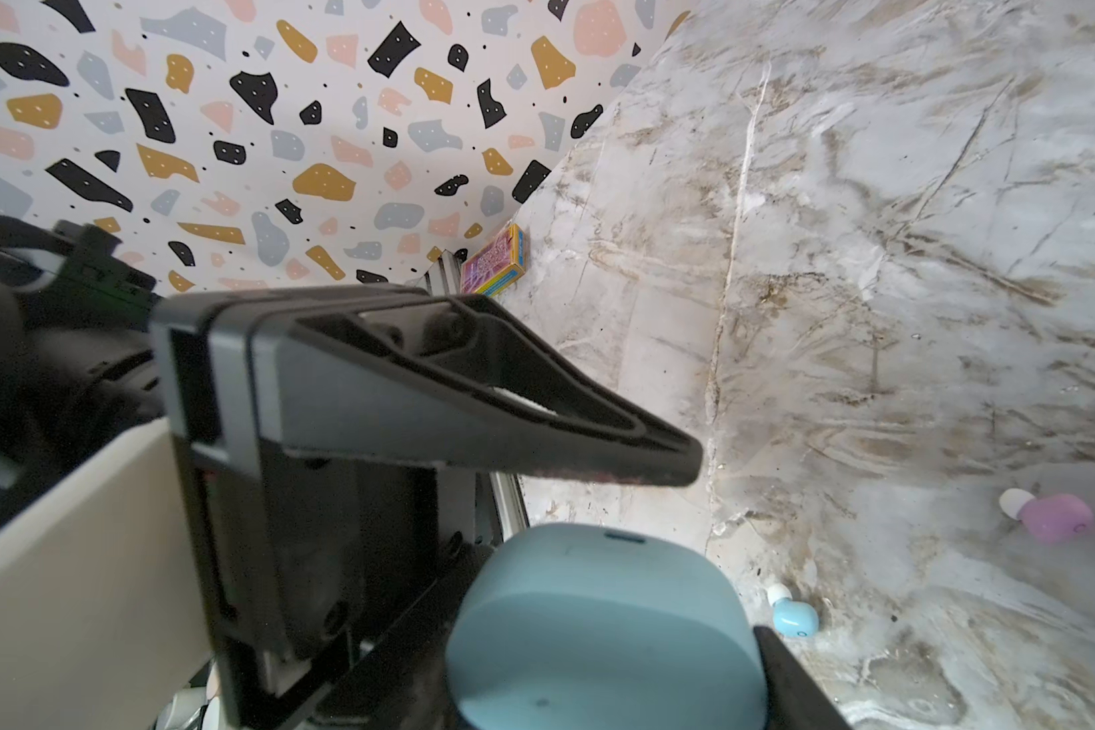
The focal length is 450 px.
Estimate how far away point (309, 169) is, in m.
0.509
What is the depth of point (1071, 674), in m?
0.173
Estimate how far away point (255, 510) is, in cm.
8.6
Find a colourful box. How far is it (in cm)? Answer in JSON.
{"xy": [497, 265], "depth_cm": 49.4}
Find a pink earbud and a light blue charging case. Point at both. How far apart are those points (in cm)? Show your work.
Pink earbud: pixel (1057, 518), depth ≈ 18.0 cm
Light blue charging case: pixel (604, 662), depth ≈ 7.9 cm
Difference in the image plane ≈ 18.2 cm
Depth difference = 18.0 - 7.9 = 10.1 cm
Distance = √(difference in the image plane² + depth difference²) = √(18.2² + 10.1²) = 20.8 cm
